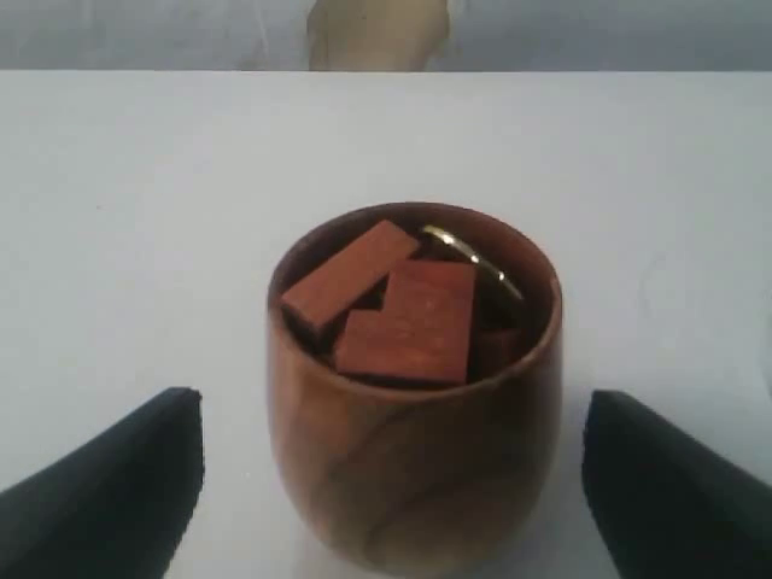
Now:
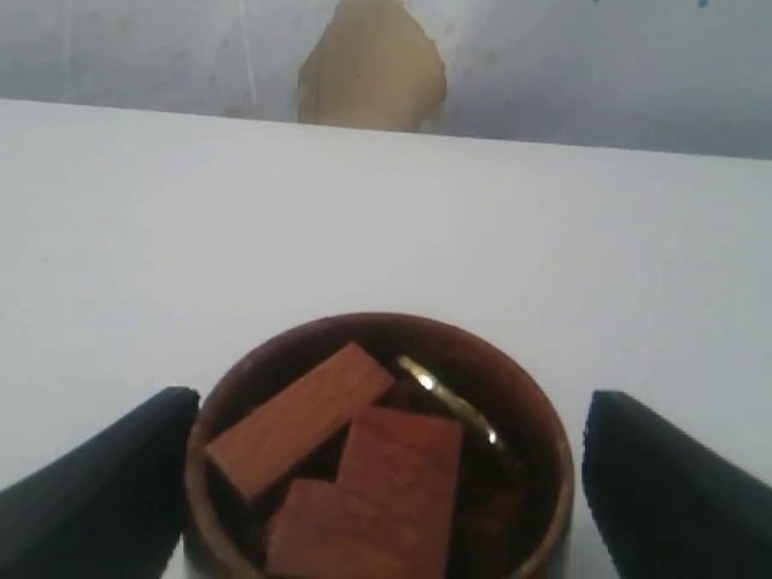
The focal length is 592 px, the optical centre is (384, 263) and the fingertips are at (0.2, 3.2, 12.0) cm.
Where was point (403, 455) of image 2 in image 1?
[431, 290]
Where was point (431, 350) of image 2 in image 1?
[451, 221]
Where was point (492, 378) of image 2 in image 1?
[499, 242]
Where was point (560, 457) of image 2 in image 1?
[552, 289]
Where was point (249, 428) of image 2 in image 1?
[311, 281]
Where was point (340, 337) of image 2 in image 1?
[376, 216]
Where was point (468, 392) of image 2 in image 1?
[479, 248]
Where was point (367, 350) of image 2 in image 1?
[397, 224]
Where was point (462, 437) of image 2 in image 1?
[475, 276]
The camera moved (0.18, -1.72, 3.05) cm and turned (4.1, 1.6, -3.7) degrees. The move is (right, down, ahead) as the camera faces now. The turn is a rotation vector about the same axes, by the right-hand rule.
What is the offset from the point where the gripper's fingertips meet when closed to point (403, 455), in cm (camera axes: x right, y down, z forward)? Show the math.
Same point in image 1: (431, 290)
Lens distortion: small
Corrected for the turn = (431, 290) rotated by (-4.1, -1.6, 3.7) degrees = (411, 335)
Disparity in y = 335 - 455 = -120 px
Pixels from centre = 335 - 263 = 72 px
Depth = (focal length · move down - pixels from centre · move ahead) / disparity = (592 · (-1.72) - 72 · 3.05) / (-120) = (-1018.24 - 219.6) / (-120) = -1237.84 / (-120) = 10.3 cm
Right of the camera = (x - centre x) · depth / focal length = (403 - 384) · 10.3 / 592 = 0.3 cm
Down from the camera = (y - centre y) · depth / focal length = (455 - 263) · 10.3 / 592 = 3.3 cm
Offset = (right, down, depth) - fingertips = (0.3, 3.3, 10.3) - (0.2, 3.2, 12.0) = (0.1, 0.1, -1.7) cm
If I closed now, would that point be between the fingertips? yes
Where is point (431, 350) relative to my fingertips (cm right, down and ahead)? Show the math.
Same point in image 1: (451, 221)
Lens distortion: small
Corrected for the turn = (451, 221) rotated by (-4.1, -1.6, 3.7) degrees = (435, 267)
Disparity in y = 267 - 350 = -83 px
Pixels from centre = 267 - 263 = 4 px
Depth = (focal length · move down - pixels from centre · move ahead) / disparity = (592 · (-1.72) - 4 · 3.05) / (-83) = (-1018.24 - 12.2) / (-83) = -1030.44 / (-83) = 12.4 cm
Right of the camera = (x - centre x) · depth / focal length = (431 - 384) · 12.4 / 592 = 1.0 cm
Down from the camera = (y - centre y) · depth / focal length = (350 - 263) · 12.4 / 592 = 1.8 cm
Offset = (right, down, depth) - fingertips = (1.0, 1.8, 12.4) - (0.2, 3.2, 12.0) = (0.8, -1.4, 0.4) cm
If I closed now, would that point be between the fingertips? maybe
